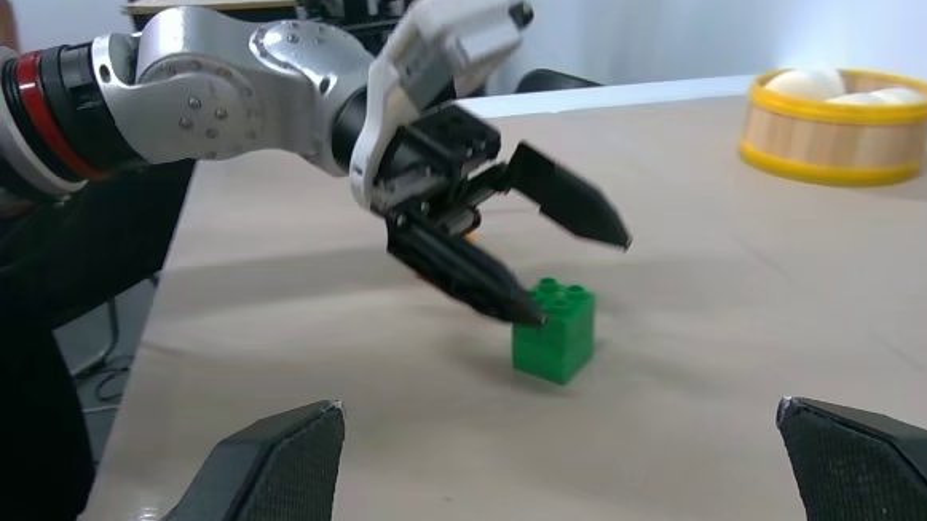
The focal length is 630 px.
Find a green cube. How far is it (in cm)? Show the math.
Position in the image: (557, 332)
Endpoints: (539, 378), (573, 284)
Size in the image = √((573 − 539)² + (378 − 284)²) = 100 px
Actual size ≈ 4.8 cm
Depth = focal length × actual size / size in the image = 630 × 4.8 / 100 = 30.2 cm
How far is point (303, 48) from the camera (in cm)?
29.6
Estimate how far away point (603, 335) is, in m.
0.33
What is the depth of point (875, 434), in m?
0.08
